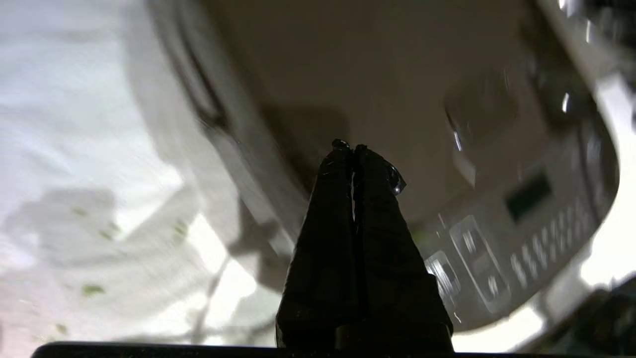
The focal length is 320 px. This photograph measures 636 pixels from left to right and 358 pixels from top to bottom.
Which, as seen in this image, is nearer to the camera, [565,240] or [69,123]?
[565,240]

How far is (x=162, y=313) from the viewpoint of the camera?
1.007ft

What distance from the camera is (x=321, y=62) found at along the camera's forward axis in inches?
7.75

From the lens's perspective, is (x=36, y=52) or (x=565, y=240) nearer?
(x=565, y=240)

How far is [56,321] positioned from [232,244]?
15.9cm

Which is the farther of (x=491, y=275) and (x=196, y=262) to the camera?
(x=196, y=262)

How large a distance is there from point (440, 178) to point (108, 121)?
0.331m

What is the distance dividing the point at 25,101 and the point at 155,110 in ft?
0.382

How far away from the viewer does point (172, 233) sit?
33.0 cm

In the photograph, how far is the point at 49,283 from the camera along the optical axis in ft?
0.961

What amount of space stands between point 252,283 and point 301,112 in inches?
8.23

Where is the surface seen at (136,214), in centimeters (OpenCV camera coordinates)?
(-17.9, 2.8, 32.6)

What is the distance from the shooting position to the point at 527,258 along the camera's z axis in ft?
0.706

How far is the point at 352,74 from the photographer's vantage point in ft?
0.659

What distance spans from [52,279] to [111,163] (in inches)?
4.56

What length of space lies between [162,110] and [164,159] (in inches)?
2.24

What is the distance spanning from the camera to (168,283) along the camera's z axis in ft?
1.037

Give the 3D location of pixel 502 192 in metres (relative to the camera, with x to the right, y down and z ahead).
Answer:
(0.122, 0.004, 0.215)

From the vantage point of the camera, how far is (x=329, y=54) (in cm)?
19.9

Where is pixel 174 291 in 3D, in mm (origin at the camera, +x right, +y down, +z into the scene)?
(-137, 100, 315)

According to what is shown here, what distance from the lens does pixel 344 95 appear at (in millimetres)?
199
